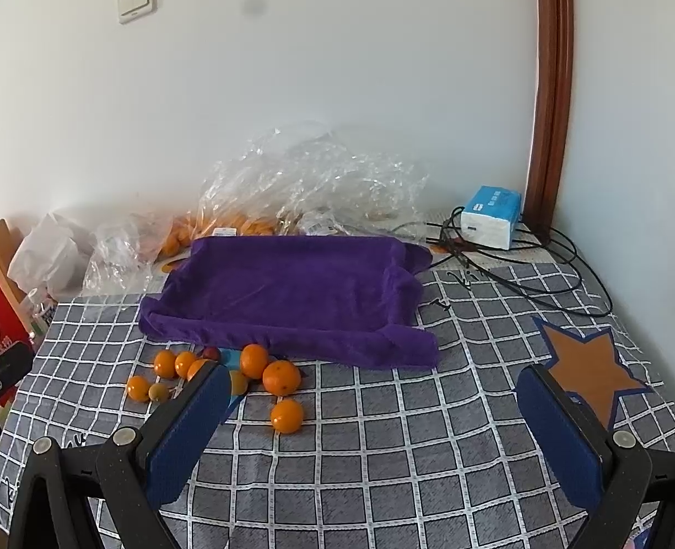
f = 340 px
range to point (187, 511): 9 in
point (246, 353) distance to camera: 14 in
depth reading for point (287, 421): 12 in
